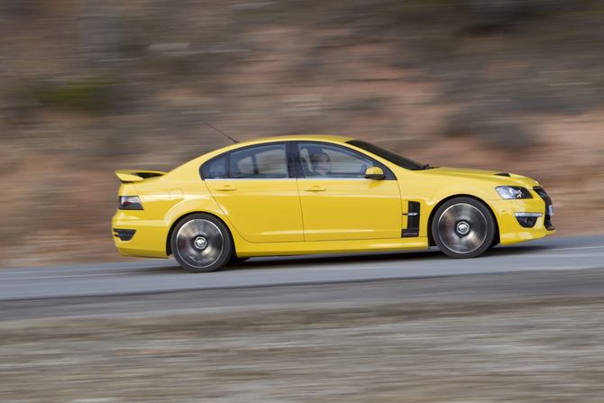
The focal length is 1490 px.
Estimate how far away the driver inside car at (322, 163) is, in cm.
1715.6
